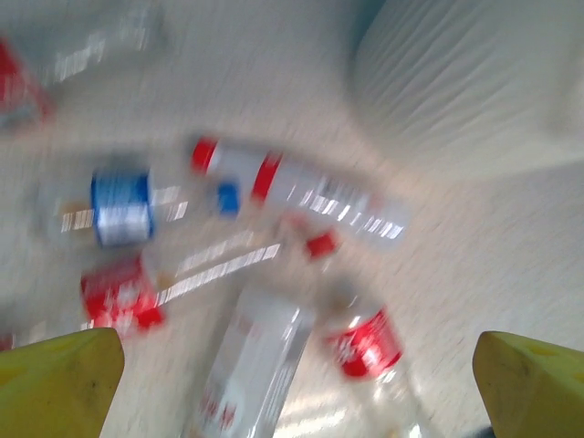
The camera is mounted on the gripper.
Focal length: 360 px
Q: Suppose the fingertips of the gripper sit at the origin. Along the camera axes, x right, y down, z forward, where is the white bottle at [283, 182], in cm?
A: -0.9, -6.6, 22.0
